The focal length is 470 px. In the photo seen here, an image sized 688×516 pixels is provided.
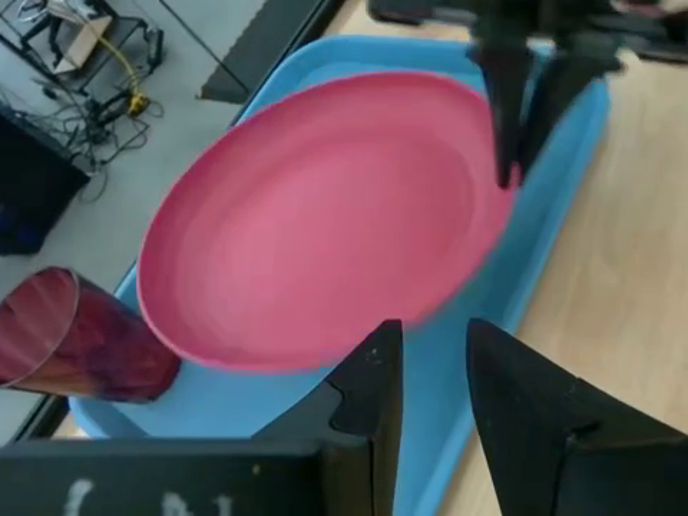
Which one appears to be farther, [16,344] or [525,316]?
[16,344]

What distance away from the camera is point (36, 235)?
236.4cm

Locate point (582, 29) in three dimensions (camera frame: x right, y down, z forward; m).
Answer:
(0.115, -0.110, 0.212)

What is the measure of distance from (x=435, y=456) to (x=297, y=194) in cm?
19.4

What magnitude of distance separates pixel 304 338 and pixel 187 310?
82 mm

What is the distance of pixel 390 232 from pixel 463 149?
72mm

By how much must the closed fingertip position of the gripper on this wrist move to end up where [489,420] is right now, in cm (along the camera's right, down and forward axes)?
(0.6, 1.1, -2.3)

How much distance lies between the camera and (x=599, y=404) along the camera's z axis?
0.061m

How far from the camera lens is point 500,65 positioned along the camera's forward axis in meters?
0.219

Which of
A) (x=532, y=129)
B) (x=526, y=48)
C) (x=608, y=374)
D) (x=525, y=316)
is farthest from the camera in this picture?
(x=525, y=316)

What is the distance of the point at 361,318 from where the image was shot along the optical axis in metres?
0.243

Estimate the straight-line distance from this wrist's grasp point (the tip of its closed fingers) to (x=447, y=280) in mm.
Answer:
135

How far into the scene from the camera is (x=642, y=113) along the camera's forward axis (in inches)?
13.21

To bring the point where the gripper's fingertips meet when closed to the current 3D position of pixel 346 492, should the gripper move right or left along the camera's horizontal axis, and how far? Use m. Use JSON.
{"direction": "left", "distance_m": 0.021}

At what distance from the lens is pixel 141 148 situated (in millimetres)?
2405

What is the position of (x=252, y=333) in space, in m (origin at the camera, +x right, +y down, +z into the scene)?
(-0.049, 0.041, 0.261)

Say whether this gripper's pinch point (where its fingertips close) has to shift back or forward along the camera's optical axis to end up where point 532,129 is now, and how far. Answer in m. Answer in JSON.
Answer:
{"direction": "forward", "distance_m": 0.129}

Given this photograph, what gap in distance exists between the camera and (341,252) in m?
0.283

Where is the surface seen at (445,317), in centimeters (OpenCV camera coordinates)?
(7.3, 4.3, 32.9)

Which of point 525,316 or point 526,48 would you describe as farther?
point 525,316

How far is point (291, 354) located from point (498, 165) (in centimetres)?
14.9

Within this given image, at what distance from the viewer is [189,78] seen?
8.324 ft

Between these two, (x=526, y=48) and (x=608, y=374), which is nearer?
(x=526, y=48)

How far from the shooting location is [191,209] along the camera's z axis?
1.088 ft

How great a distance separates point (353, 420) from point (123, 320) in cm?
35.1

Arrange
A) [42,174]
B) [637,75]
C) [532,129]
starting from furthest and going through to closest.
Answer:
[42,174] > [637,75] > [532,129]

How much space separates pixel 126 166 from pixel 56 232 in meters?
0.458
